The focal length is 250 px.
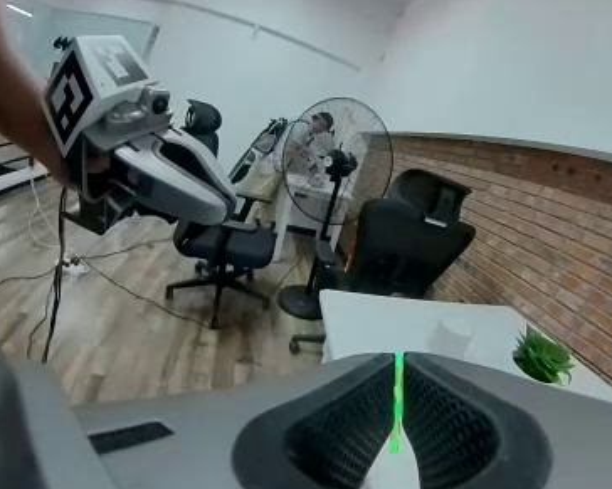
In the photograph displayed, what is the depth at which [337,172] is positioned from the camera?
1.575m

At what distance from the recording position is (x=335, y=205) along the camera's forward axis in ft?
5.663

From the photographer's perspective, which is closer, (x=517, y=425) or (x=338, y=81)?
(x=517, y=425)

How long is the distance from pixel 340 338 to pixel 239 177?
2616mm

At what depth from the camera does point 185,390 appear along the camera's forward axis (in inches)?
44.07

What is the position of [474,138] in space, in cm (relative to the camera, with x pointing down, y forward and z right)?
(-56.1, 103.9, 83.1)

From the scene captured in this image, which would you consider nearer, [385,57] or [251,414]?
[251,414]

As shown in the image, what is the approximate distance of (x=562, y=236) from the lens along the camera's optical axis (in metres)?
0.629

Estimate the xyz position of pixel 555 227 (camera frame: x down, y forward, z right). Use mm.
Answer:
(-60, 659, 937)

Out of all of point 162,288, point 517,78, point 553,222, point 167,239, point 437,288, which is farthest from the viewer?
point 167,239

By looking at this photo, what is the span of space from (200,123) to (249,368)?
132.8 cm

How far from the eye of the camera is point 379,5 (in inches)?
88.11

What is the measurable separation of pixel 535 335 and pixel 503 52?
1.395 m

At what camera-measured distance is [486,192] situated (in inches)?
40.91

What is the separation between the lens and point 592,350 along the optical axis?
45.2cm

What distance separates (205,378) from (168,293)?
0.679m

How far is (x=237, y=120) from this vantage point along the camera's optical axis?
265.9 cm
